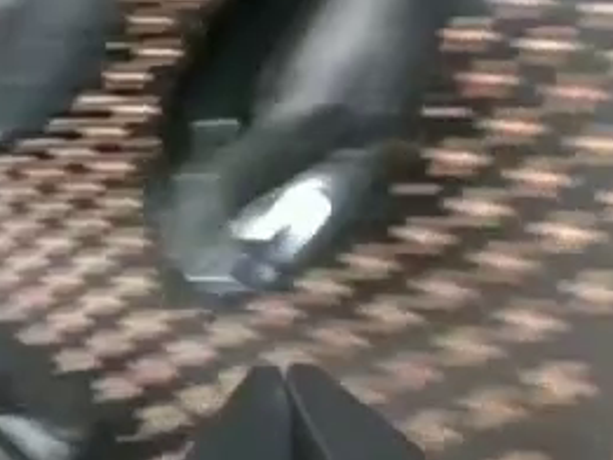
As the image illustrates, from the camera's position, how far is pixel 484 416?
5.23 inches

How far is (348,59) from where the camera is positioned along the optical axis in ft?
0.437

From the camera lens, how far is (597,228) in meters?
0.133

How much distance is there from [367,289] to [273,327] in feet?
0.071

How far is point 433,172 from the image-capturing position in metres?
0.151

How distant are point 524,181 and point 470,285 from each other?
0.021 m

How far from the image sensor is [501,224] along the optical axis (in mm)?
141

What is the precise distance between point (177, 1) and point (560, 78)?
3.84 inches

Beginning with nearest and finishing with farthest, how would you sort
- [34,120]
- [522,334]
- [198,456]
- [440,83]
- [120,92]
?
[198,456] < [522,334] < [440,83] < [34,120] < [120,92]

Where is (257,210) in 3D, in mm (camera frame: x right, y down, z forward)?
(-10, -4, 145)

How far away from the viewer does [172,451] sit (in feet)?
0.529

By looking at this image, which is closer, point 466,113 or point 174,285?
point 466,113

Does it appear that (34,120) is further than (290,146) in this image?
Yes

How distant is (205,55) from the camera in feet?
0.512

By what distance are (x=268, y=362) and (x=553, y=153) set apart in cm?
6.7

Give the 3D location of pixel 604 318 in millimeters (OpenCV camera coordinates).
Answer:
(47, 14, 128)

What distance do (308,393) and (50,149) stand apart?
0.140 metres

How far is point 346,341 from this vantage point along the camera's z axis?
5.89 inches

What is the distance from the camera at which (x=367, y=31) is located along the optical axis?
13.3 centimetres

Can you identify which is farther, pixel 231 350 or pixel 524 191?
pixel 231 350

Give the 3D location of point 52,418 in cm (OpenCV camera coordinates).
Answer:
(-5.8, 4.3, 16.7)

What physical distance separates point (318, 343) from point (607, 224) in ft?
0.184

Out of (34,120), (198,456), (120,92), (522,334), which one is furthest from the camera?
(120,92)
